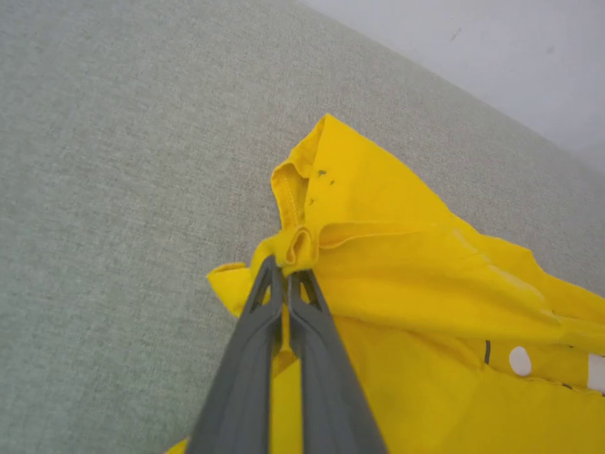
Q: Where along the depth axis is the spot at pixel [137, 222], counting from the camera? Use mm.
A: approximately 144 mm
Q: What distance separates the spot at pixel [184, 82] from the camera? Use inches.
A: approximately 7.5 in
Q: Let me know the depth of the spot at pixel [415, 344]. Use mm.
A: approximately 163 mm
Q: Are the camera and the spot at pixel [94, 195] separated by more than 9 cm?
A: yes
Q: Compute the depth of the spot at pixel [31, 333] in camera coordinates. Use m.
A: approximately 0.114 m
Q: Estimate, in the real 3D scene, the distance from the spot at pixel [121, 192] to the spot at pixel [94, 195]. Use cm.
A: approximately 1.2 cm
